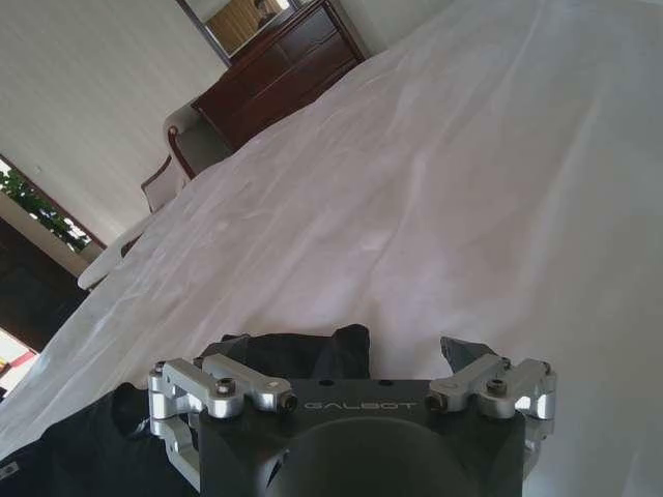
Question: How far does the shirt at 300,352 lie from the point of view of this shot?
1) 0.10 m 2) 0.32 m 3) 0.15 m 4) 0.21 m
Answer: 2

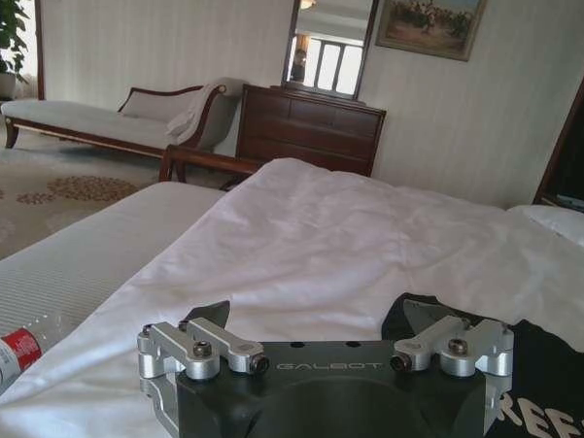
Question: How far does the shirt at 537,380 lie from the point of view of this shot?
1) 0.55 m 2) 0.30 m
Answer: 1

